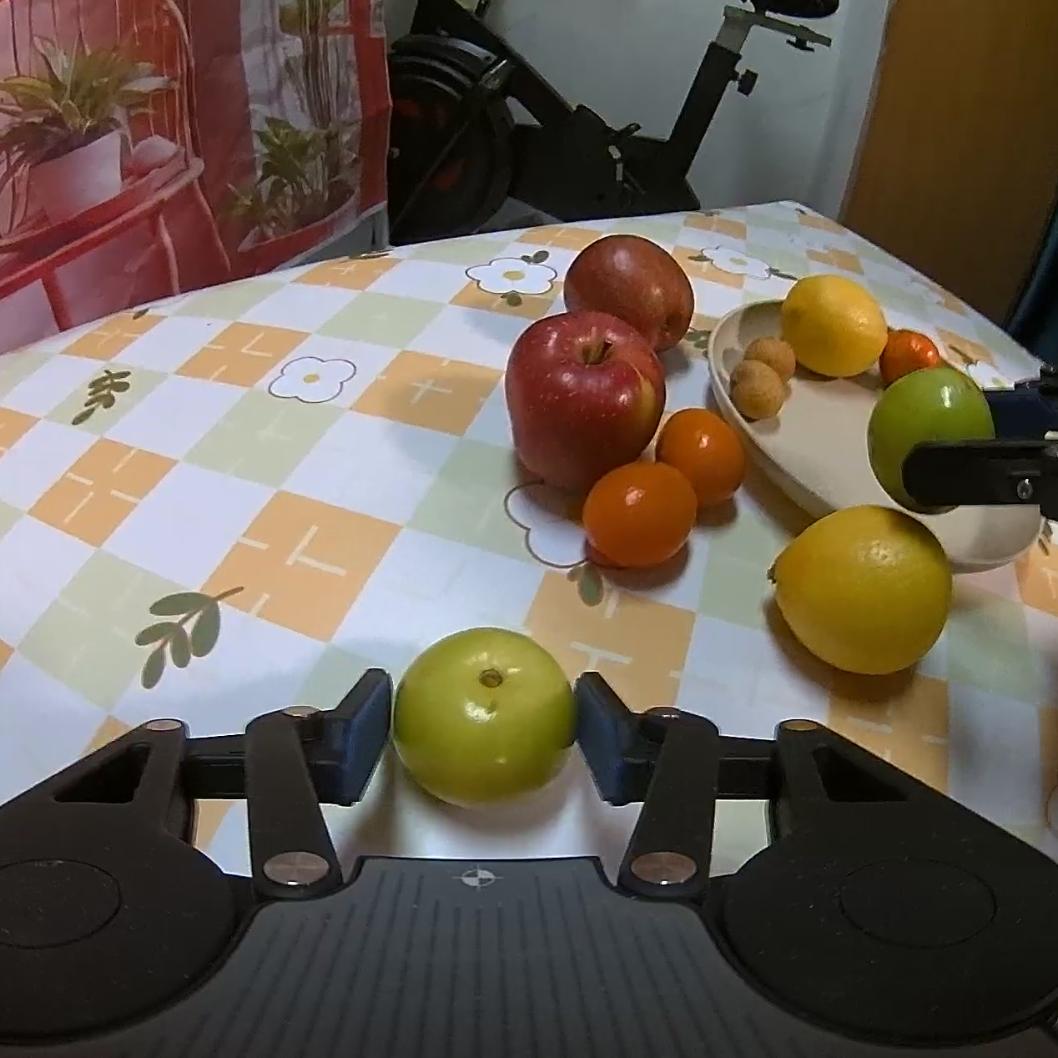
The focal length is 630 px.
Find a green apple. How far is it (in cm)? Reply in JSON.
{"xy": [485, 705], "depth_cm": 13.3}
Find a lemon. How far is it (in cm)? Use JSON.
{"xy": [865, 581], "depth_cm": 16.0}
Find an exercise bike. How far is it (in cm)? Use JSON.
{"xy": [461, 155], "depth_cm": 114.0}
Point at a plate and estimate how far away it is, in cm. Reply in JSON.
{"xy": [809, 450], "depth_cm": 26.0}
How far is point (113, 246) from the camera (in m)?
0.63
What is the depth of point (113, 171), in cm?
57.6
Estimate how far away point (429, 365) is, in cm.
29.7
